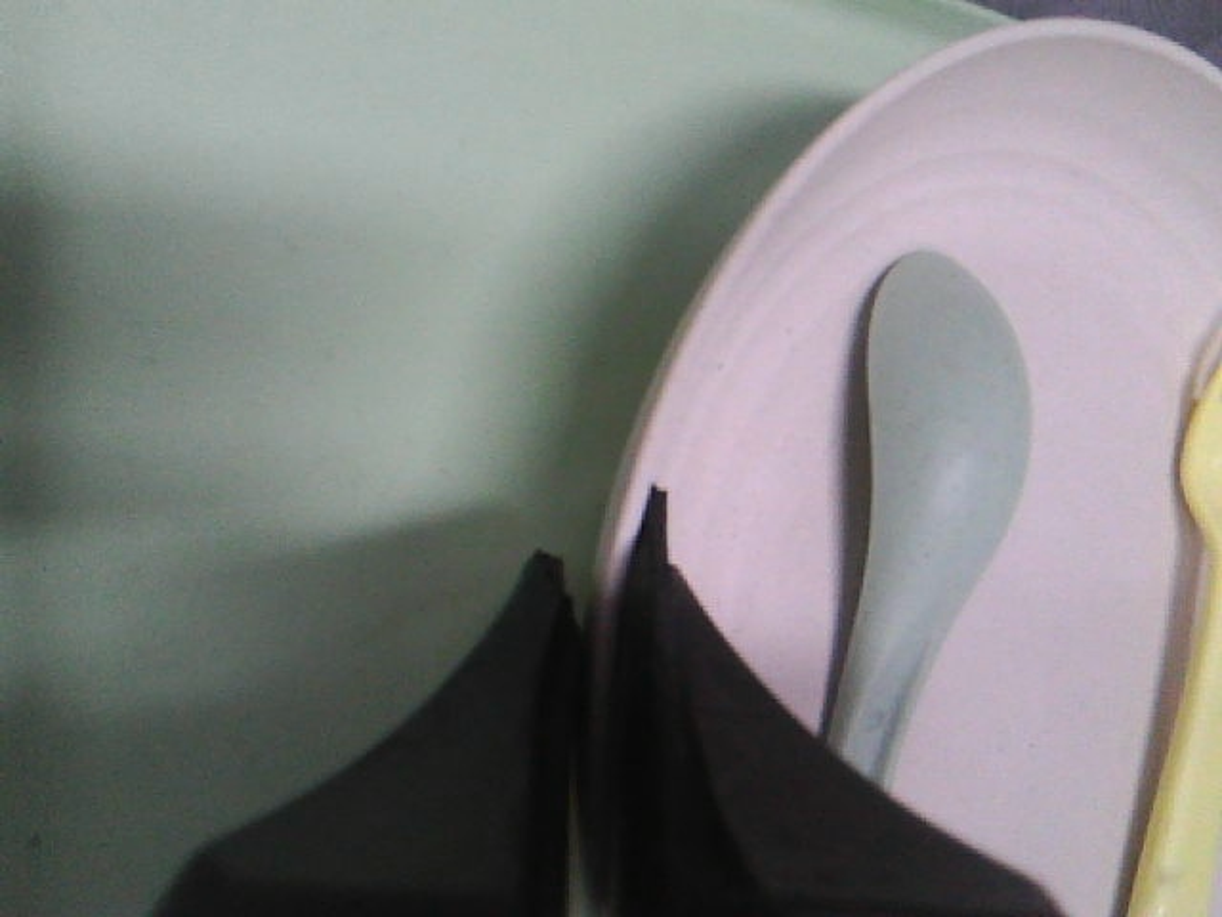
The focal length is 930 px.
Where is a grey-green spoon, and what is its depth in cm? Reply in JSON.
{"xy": [936, 461], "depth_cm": 17.9}
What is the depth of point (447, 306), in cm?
15.3
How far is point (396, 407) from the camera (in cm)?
14.5
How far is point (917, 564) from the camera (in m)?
0.178
